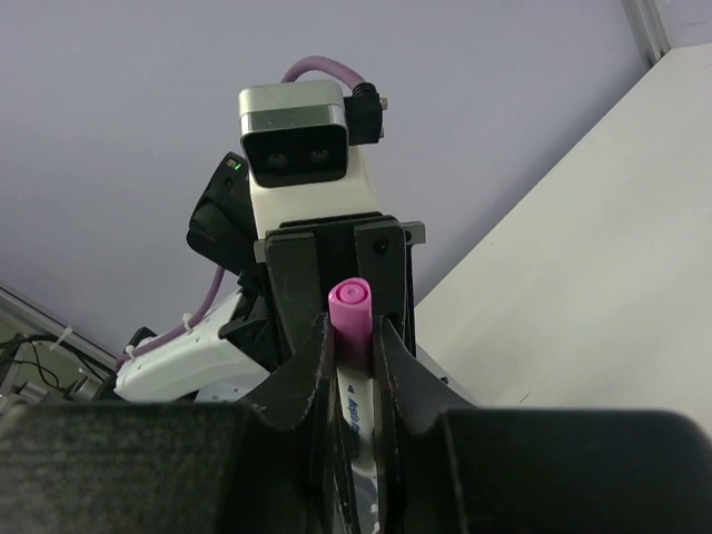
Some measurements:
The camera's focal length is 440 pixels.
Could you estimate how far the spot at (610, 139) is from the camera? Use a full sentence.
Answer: Along the camera's viewing axis, the spot at (610, 139) is 69.3 cm out.
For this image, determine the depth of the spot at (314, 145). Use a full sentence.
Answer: Measured from the camera, the spot at (314, 145) is 18.0 cm away.
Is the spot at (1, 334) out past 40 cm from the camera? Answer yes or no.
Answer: Yes.
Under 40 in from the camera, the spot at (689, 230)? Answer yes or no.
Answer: Yes.
